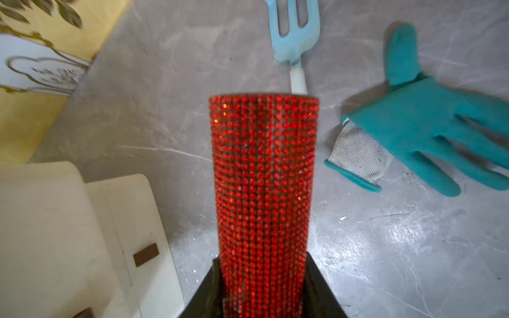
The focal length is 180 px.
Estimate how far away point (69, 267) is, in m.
0.15
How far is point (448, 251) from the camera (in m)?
0.20
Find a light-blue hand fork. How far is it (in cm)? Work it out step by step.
Location: (292, 44)
Endpoints: (273, 48), (314, 43)
Size in pixels = sqrt((314 - 273)^2 + (48 - 43)^2) = 41 px
Real size: about 5.5 cm
Depth = focal length * real size / size in pixels = 180 * 5.5 / 41 = 24.1 cm
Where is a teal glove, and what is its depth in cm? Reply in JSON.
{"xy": [417, 117], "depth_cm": 18.2}
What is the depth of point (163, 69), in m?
0.33
